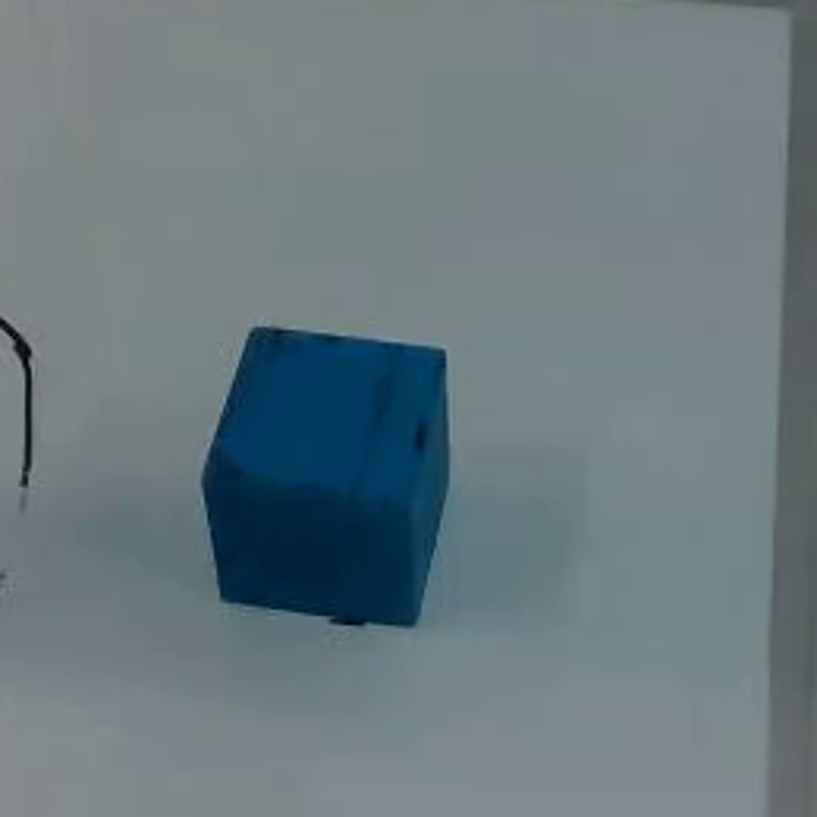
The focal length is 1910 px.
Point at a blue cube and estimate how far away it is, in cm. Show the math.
Position in the image: (328, 466)
Edges: (303, 611), (349, 339)
Apparent span = sqrt((349 - 303)^2 + (611 - 339)^2) = 276 px
Actual span: about 6.7 cm
Depth = focal length * actual span / apparent span = 1910 * 6.7 / 276 = 46.4 cm
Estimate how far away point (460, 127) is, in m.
0.590
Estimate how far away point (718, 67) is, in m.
0.607
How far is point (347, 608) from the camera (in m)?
0.463
